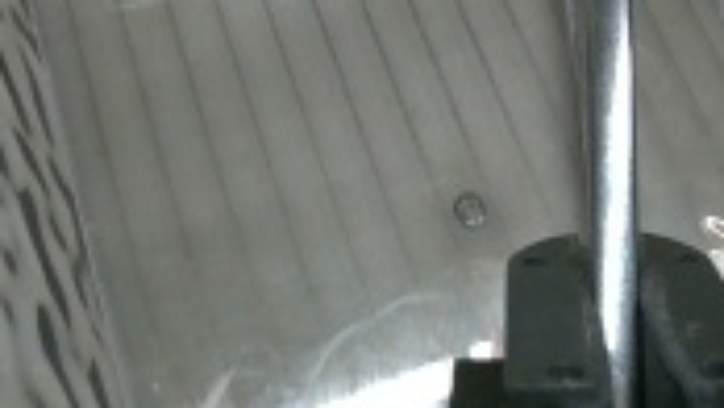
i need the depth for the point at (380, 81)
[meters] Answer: About 0.202 m.
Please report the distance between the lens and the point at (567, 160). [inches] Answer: About 7.5 in.
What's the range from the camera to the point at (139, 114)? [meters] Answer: About 0.204 m.
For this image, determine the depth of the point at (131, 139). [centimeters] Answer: About 20.1 cm.
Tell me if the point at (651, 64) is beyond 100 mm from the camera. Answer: Yes.
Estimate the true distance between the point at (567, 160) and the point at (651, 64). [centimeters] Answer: About 3.1 cm.
